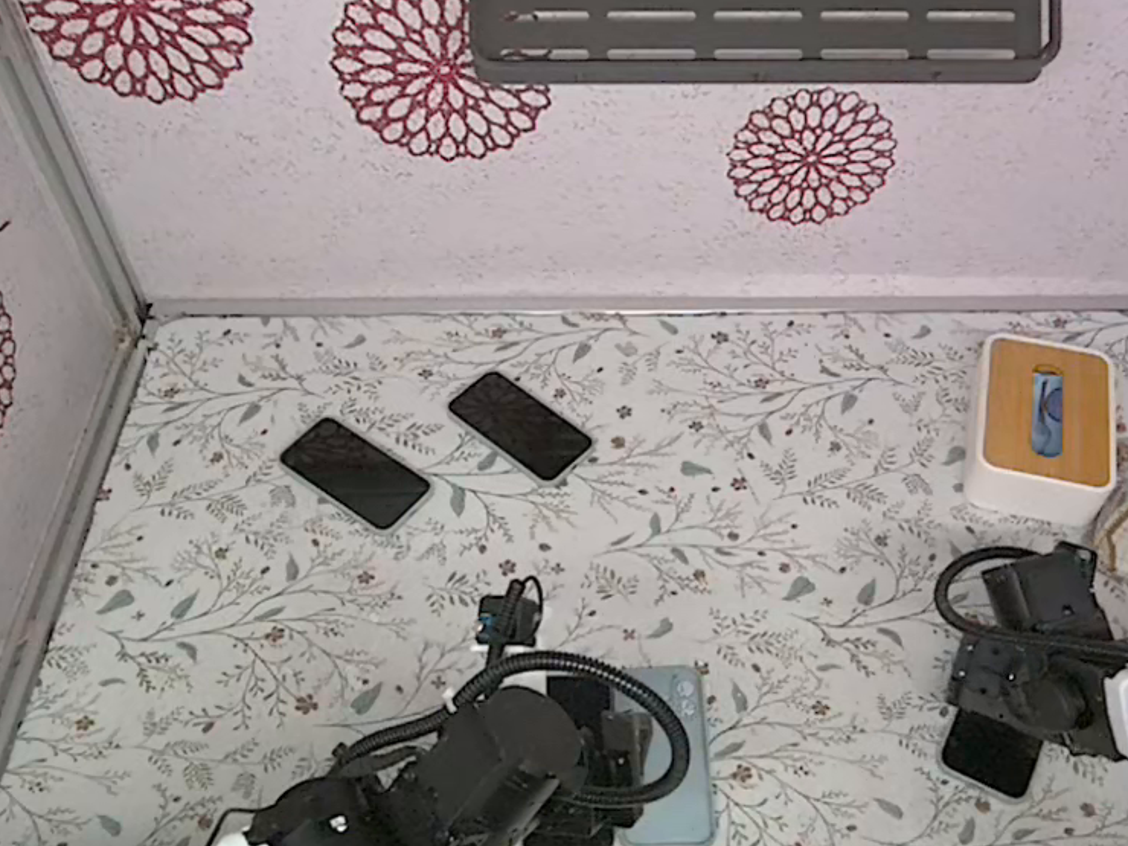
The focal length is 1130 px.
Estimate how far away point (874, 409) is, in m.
1.16
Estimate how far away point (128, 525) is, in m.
1.06
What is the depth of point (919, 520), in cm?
107.2
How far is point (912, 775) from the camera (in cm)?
91.6
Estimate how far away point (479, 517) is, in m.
1.06
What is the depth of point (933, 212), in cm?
120.5
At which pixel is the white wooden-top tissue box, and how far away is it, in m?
(1047, 410), 1.109 m
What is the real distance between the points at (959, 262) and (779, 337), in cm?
23.1
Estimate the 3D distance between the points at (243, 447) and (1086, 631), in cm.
77.8
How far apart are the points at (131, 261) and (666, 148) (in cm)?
59.2
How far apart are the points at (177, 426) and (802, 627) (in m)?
0.64
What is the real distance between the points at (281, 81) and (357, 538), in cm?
43.4
